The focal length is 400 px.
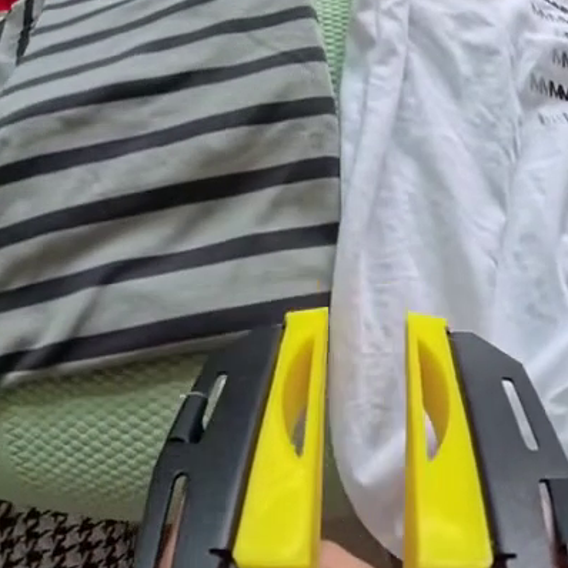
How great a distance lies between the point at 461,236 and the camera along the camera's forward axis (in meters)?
0.22

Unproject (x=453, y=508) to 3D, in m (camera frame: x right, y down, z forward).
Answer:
(0.030, 0.041, 0.061)

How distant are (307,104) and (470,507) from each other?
235 millimetres

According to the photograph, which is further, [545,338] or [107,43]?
[107,43]

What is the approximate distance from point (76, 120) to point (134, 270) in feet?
0.37

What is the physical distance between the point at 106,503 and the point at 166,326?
5.59 inches

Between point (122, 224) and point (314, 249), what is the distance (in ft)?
0.38

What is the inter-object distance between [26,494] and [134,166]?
0.813ft

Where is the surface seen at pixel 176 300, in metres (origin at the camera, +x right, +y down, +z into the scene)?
(-0.061, 0.008, 0.226)

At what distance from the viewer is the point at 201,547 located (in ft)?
0.20

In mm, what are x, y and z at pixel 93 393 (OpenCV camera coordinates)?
(-123, 64, 238)

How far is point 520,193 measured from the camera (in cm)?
23.4

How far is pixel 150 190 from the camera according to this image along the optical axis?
0.783ft

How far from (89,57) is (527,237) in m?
0.34

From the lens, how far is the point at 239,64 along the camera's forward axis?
9.88 inches

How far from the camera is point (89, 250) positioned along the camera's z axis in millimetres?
237

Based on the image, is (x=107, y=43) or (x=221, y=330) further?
(x=107, y=43)

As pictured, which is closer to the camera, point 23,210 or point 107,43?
point 23,210

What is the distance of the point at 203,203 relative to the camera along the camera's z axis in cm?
23.9

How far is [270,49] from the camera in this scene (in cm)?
25.0

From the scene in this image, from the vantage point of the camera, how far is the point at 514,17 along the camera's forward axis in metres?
0.28
